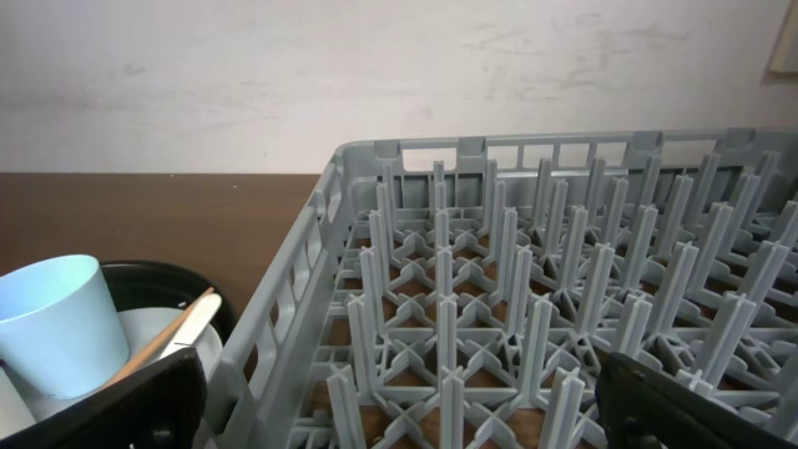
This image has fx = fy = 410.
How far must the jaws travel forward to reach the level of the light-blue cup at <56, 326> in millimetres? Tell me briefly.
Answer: 134 millimetres.
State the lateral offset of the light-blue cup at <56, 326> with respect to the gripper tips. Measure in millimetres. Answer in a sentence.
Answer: My estimate is 219 millimetres to the left.
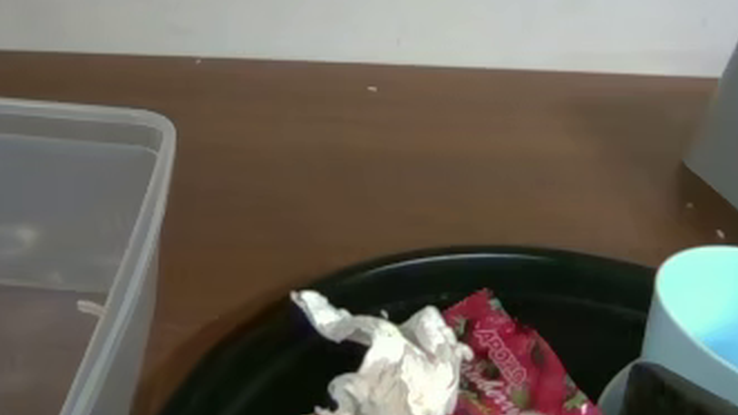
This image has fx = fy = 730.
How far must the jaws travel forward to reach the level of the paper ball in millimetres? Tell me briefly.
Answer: 143 millimetres.
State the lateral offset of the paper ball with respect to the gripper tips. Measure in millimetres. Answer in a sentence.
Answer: My estimate is 47 millimetres to the right.
